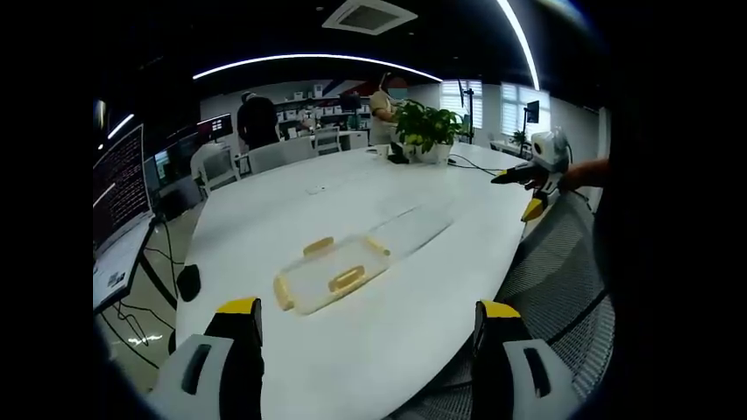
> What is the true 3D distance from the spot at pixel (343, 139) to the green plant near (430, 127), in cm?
around 305.8 cm
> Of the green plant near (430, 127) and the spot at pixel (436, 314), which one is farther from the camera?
the green plant near (430, 127)
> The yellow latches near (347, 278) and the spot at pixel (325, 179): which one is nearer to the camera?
the yellow latches near (347, 278)
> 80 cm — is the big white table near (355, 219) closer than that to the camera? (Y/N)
Y
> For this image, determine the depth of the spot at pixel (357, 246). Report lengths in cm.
around 35.4 cm
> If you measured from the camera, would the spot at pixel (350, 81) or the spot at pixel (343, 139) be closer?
the spot at pixel (343, 139)
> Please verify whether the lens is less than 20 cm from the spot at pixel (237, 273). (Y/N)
N
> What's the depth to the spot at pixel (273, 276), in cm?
around 28.3 cm
